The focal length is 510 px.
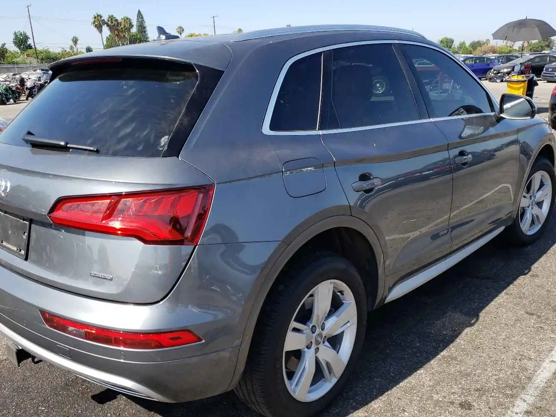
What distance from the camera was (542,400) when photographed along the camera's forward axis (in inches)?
102

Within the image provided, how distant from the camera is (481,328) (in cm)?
330

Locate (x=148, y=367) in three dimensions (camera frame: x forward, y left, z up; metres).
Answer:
(1.90, 0.48, -0.60)

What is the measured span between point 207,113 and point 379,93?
47.7 inches

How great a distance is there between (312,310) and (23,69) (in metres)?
64.5

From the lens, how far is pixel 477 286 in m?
3.91

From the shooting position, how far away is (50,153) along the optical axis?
7.02 ft

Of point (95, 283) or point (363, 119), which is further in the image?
point (363, 119)

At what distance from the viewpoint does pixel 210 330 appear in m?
1.93

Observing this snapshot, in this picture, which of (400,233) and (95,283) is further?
(400,233)

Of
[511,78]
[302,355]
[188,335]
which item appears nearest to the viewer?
[188,335]

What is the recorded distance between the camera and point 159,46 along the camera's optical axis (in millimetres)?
2482

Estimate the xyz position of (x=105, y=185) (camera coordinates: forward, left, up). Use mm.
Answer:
(1884, 640, 85)

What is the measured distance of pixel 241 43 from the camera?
241cm

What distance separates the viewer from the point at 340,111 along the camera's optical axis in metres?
2.62

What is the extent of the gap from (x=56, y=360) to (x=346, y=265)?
1.34 meters

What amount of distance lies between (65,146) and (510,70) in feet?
93.8

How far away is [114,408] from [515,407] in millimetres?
2018

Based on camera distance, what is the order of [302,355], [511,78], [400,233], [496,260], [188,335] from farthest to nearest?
[511,78] > [496,260] > [400,233] > [302,355] > [188,335]

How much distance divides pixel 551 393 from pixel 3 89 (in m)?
26.6

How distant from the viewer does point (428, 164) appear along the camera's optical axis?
2975 mm

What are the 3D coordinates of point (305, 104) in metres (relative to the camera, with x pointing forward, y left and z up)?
(2.47, -0.13, 0.50)

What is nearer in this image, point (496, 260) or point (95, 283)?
point (95, 283)
